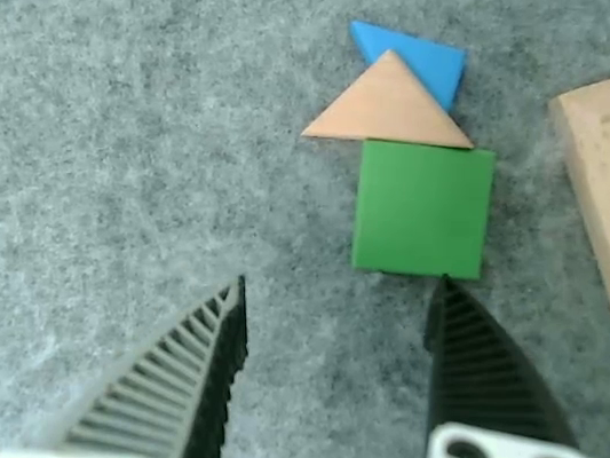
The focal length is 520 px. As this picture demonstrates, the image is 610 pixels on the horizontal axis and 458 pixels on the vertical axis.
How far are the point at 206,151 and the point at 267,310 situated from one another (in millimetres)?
47

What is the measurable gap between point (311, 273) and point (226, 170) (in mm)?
37

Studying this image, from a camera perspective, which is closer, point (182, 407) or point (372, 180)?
point (182, 407)

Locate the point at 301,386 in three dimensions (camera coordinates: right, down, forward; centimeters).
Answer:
(-0.1, 4.2, 13.8)

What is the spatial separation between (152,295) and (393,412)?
7.2 cm

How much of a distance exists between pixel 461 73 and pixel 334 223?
0.05 metres

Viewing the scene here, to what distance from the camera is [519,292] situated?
0.14m

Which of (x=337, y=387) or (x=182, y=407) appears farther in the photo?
(x=337, y=387)

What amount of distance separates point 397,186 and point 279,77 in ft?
0.15

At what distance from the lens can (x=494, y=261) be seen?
0.14 metres

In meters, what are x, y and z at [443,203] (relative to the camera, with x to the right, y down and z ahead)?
(0.034, -0.006, 0.126)

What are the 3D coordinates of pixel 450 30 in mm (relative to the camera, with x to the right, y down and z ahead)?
(40, -54, 140)

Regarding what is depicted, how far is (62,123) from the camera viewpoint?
5.81 inches

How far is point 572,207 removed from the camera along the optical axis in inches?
5.33

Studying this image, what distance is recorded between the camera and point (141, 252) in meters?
0.14

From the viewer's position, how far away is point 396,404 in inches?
5.36

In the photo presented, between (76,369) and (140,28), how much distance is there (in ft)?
0.32

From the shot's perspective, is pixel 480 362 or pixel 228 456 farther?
pixel 228 456

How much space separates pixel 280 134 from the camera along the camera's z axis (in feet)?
0.47

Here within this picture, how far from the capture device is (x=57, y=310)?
0.14m

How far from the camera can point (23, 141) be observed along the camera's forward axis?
14.8cm
